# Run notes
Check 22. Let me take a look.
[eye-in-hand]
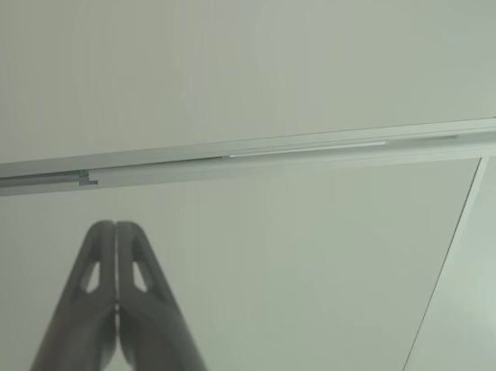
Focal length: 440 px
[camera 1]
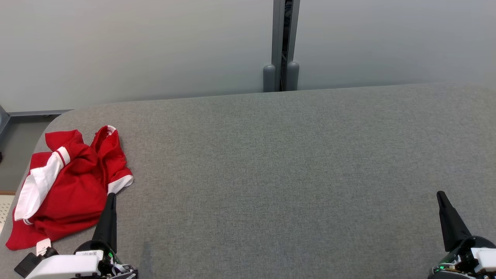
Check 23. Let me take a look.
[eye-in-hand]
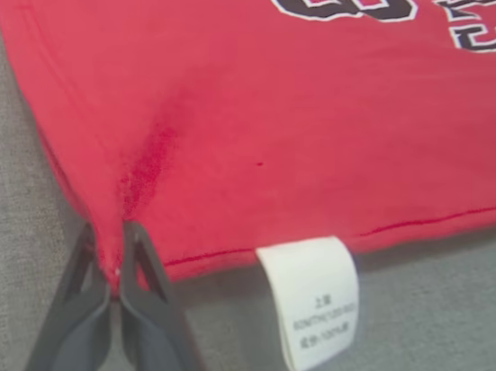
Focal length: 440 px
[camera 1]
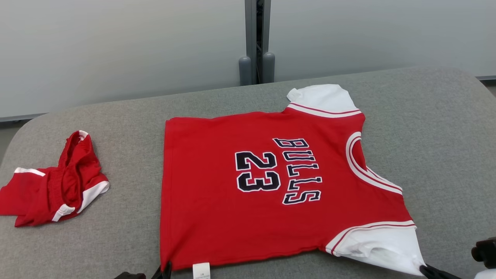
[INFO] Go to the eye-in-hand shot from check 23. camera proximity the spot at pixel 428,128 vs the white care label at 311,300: The white care label at 311,300.
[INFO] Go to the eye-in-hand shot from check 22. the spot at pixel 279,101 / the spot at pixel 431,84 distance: 23.2 centimeters.
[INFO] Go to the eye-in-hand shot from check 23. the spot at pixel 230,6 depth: 23.0 centimeters.
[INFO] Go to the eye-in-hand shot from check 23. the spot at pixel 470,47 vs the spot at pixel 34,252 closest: The spot at pixel 34,252.
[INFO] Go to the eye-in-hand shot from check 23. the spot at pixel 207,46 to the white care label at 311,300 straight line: 12.7 centimeters.
